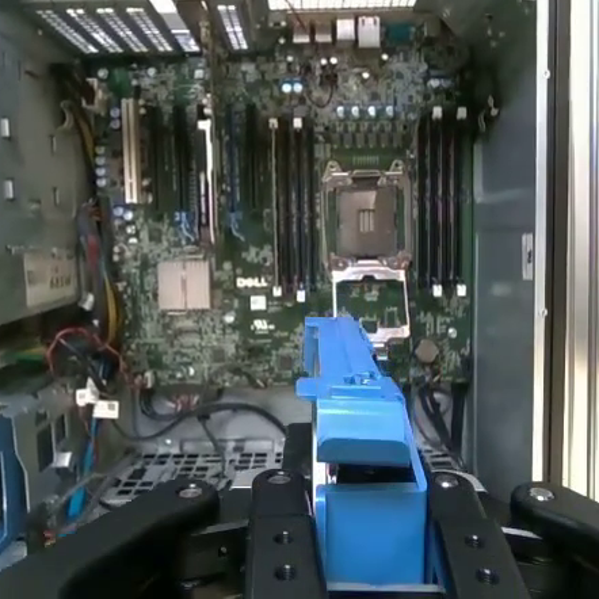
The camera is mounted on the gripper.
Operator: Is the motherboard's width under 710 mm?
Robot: Yes.
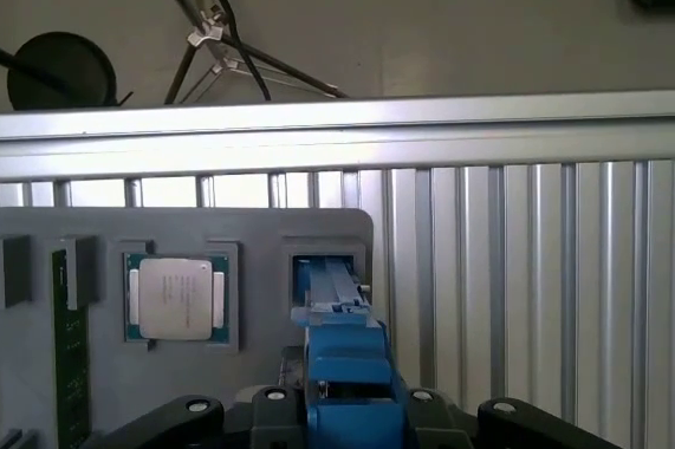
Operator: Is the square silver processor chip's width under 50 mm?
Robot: Yes.
